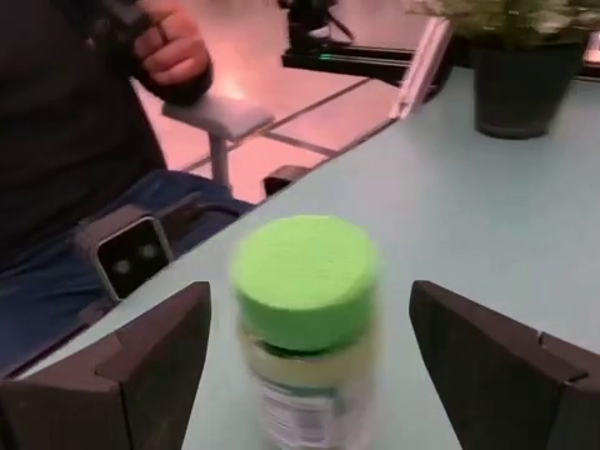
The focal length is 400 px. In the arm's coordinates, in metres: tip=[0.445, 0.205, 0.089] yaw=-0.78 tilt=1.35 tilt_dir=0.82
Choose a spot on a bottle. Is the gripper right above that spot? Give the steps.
Bottle: pixel (305, 326)
Where the gripper would land: (309, 295)
Error right in the picture ≈ -0.001 m
Error up in the picture ≈ -0.007 m
Picture right, in the arm's axes = (cos(yaw), sin(yaw)) = (cos(-0.78), sin(-0.78)) = (0.711, -0.703)
Picture up, in the arm's axes = (-sin(yaw), cos(yaw)) = (0.703, 0.711)
Move = error right · picture right + error up · picture up = -0.001 · (0.711, -0.703) + (-0.007) · (0.703, 0.711) = (-0.006, -0.004) m
Goal = tip + move = (0.445, 0.205) + (-0.006, -0.004) = (0.439, 0.201) m
Length of the move = √((-0.006)² + (-0.004)²) = 0.007 m
Lined up (within 0.02 m)? 0.007 < 0.02, so yes
